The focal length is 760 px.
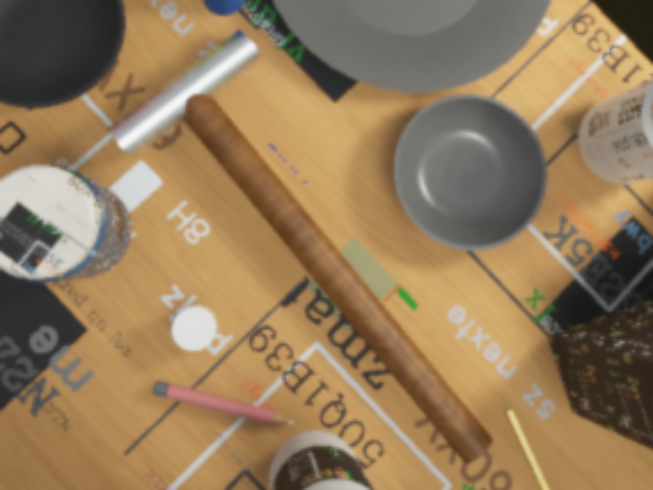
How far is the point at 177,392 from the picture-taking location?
0.508 metres

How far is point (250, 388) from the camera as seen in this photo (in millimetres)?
522

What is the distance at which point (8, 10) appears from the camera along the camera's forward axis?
50.6 centimetres

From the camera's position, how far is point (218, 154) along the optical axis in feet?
1.647

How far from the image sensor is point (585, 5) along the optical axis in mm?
554

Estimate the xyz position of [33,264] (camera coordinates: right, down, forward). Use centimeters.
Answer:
(-14.9, 0.9, 39.3)

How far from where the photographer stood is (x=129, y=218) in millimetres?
503

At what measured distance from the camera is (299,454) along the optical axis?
0.477m

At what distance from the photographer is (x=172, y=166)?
520 millimetres

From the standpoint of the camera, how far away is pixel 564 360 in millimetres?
525
